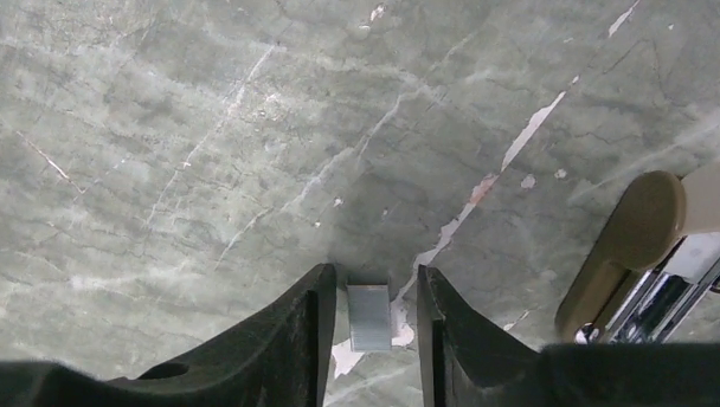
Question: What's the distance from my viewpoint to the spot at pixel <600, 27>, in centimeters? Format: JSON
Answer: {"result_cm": 11.7}

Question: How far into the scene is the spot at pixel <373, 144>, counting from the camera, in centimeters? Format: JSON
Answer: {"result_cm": 13.5}

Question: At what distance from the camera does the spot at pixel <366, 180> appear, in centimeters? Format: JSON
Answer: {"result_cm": 14.0}

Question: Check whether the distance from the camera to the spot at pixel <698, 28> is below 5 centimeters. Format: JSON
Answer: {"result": false}

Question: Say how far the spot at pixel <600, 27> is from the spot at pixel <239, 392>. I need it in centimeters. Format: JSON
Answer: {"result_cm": 11.0}

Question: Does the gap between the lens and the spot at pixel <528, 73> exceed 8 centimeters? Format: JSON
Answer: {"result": true}

